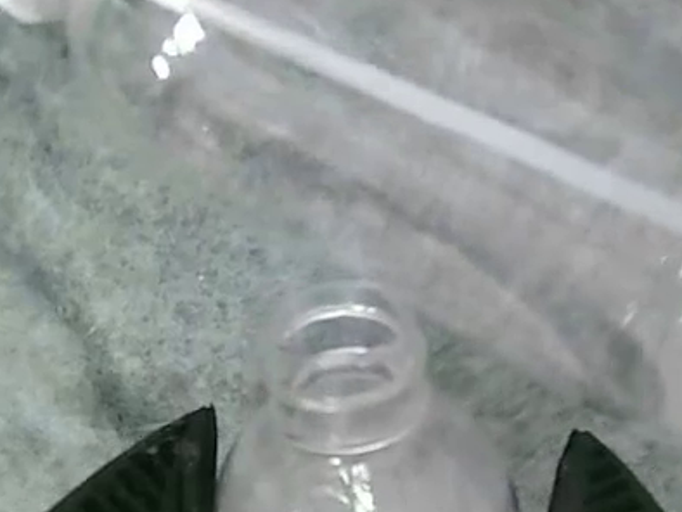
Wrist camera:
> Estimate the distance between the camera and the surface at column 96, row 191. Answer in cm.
12.7 centimeters.
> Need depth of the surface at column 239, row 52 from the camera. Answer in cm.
12.4 centimeters.
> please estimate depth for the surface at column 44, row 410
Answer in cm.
13.6 centimeters.
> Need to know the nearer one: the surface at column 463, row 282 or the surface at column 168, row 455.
The surface at column 168, row 455.
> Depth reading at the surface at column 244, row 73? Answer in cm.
12.5 centimeters.
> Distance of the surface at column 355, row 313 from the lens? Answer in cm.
12.9 centimeters.
